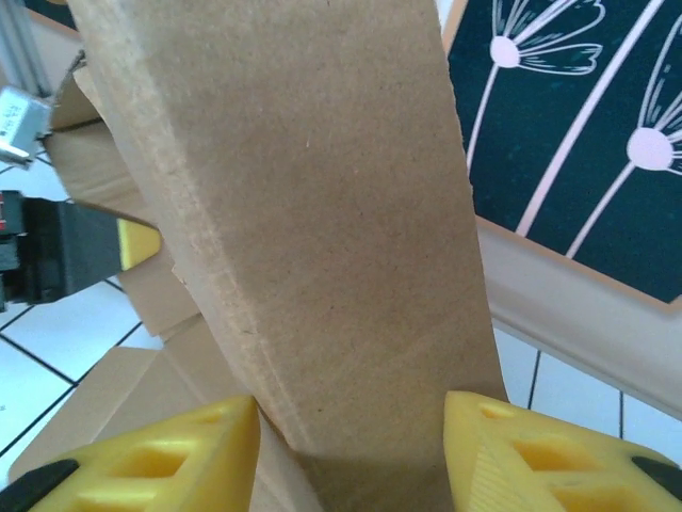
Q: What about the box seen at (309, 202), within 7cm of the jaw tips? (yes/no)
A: Yes.
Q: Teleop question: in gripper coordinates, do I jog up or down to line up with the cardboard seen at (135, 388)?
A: Down.
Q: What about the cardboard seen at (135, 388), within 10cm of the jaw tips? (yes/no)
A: No.
